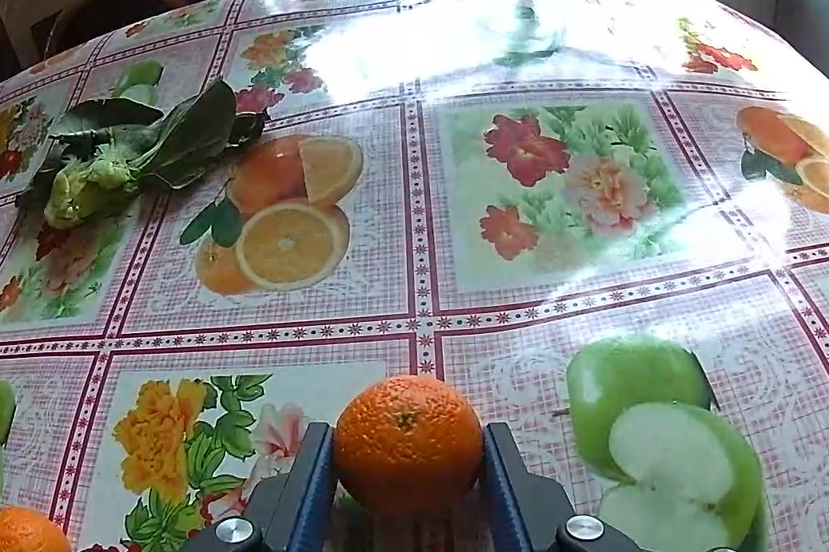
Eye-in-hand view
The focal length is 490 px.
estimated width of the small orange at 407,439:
3.4cm
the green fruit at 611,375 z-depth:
13.0cm
